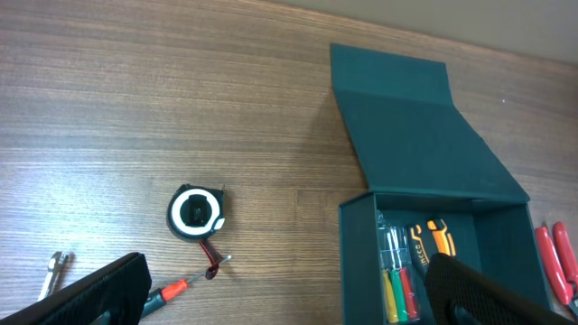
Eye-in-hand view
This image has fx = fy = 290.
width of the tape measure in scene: 2.0 in
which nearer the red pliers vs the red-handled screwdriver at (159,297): the red-handled screwdriver
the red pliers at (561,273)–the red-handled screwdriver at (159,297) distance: 19.6 in
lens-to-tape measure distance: 11.2 in
